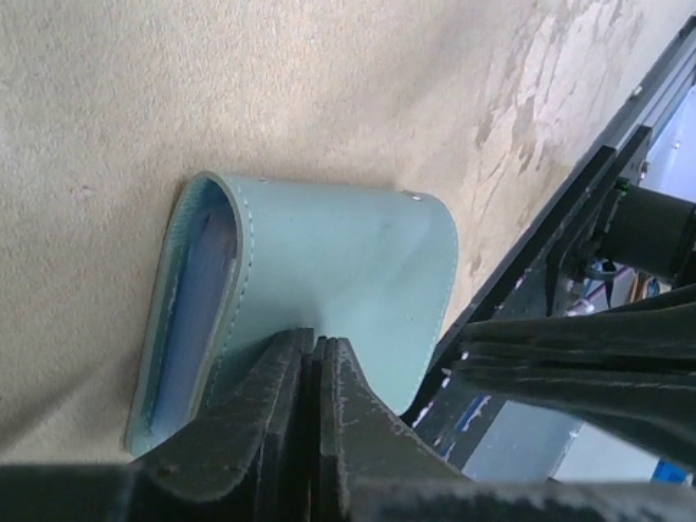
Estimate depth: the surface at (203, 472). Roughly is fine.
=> Around 7cm.
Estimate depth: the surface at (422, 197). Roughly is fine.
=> Around 19cm.
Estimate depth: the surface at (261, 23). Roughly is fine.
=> Around 14cm.
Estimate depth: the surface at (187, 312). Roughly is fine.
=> Around 14cm.
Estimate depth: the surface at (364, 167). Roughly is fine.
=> Around 20cm.
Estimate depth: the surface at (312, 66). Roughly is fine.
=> Around 16cm.
